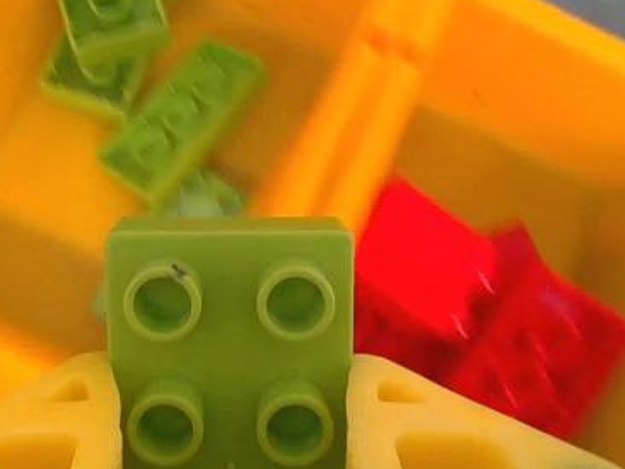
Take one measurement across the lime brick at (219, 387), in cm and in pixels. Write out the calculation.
True size ≈ 2.9 cm
Endpoints: (118, 387), (345, 387)
Apparent size = 345 − 118 = 227 px
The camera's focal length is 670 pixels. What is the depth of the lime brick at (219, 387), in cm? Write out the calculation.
Depth = focal length × true size / apparent size = 670 × 2.9 / 227 = 8.6 cm
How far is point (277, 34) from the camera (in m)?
0.263
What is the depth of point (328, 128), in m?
0.182
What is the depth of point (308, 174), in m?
0.178
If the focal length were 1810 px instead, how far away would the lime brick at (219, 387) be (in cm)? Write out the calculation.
Depth = focal length × true size / apparent size = 1810 × 2.9 / 227 = 23.1 cm
